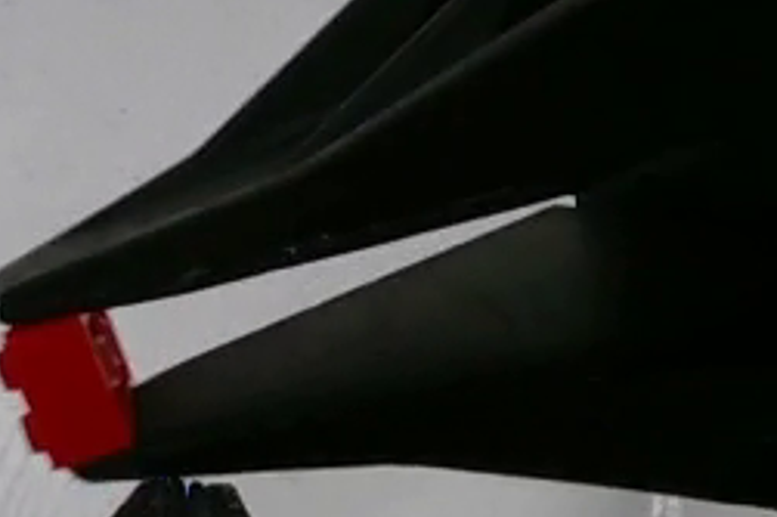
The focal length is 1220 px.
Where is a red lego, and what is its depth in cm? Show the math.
Location: (69, 369)
Edge pixels: (46, 322), (95, 459)
Size in the image = sqrt((95 - 46)^2 + (459 - 322)^2) = 145 px
Actual size ≈ 1.6 cm
Distance from the camera = focal length * actual size / size in the image = 1220 * 1.6 / 145 = 13.5 cm
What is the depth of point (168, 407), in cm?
13.9
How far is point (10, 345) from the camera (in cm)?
13.3
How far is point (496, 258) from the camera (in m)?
0.137
